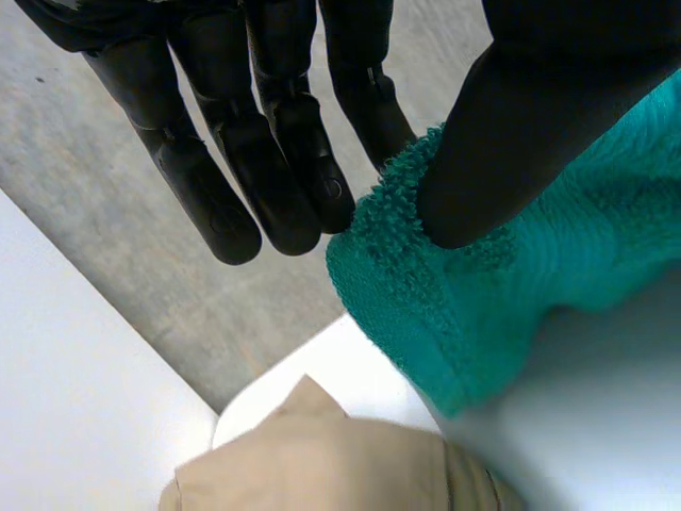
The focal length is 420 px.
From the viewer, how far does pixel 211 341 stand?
0.584m

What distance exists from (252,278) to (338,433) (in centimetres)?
33.7

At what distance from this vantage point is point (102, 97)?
503 mm

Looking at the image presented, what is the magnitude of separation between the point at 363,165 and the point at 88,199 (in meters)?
0.356

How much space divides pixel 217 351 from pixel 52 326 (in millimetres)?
217

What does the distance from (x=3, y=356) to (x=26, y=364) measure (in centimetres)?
1.9

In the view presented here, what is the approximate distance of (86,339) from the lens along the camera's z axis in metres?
0.452

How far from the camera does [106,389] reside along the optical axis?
42.5cm

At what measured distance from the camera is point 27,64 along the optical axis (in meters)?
0.485

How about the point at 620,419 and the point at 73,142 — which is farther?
the point at 73,142

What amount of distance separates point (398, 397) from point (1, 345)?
0.338 metres

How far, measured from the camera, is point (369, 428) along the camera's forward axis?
0.268 metres

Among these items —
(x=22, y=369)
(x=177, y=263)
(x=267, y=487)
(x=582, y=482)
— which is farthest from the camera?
(x=177, y=263)

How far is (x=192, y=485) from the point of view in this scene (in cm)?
31.3

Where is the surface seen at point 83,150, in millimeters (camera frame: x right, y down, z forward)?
(-319, -134, 512)

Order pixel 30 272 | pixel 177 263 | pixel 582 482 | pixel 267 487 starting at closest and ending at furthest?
pixel 582 482 → pixel 267 487 → pixel 30 272 → pixel 177 263

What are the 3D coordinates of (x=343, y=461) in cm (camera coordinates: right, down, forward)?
(0.1, 12.2, 25.0)

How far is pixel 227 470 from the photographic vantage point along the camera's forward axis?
0.974 feet

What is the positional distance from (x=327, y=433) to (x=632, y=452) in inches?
6.67

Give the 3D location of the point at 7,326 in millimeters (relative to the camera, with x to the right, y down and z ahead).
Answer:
(-296, 60, 368)

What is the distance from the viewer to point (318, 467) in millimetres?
252

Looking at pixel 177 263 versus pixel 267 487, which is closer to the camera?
pixel 267 487

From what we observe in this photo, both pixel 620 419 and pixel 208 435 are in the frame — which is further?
pixel 208 435
